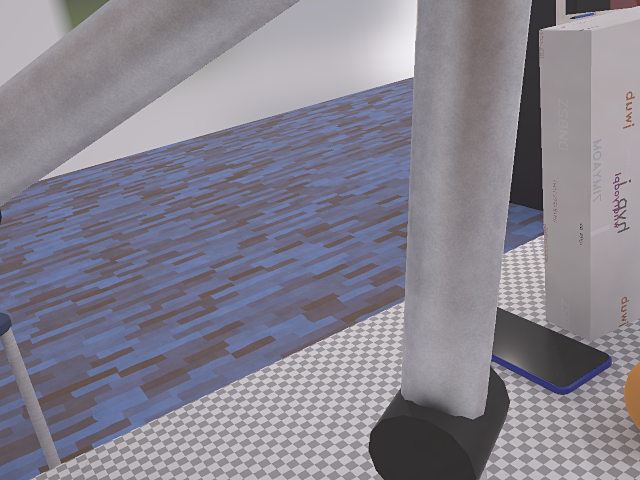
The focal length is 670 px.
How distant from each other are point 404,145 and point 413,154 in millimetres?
3769

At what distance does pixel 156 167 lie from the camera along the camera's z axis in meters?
4.440

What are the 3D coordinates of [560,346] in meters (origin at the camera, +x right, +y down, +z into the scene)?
(0.224, 0.099, 0.627)

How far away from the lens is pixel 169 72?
31.5 centimetres

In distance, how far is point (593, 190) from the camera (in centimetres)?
58.3

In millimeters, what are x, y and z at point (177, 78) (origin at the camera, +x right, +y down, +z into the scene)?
(-68, -77, 322)

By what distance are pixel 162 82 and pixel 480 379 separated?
0.741ft

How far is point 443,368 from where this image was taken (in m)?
0.355

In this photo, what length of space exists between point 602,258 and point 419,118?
1.237 feet

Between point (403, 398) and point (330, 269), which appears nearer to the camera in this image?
point (403, 398)

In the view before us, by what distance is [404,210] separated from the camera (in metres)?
3.022

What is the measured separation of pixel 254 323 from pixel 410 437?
191.0 centimetres

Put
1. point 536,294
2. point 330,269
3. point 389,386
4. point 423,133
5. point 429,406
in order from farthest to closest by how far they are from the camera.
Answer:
point 330,269
point 536,294
point 389,386
point 429,406
point 423,133

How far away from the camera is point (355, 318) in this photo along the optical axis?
2.184 meters

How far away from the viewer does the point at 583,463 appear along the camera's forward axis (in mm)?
498

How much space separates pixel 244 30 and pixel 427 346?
18.3 centimetres

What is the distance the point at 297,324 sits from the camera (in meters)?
2.204

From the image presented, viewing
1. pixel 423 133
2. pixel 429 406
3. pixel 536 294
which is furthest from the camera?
pixel 536 294

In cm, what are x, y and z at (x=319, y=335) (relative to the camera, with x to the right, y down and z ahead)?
(-0.2, 30.1, 211.8)

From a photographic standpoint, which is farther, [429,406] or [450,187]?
[429,406]

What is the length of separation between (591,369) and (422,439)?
0.935 ft

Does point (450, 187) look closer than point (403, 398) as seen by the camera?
Yes

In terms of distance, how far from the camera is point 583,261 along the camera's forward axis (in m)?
0.614
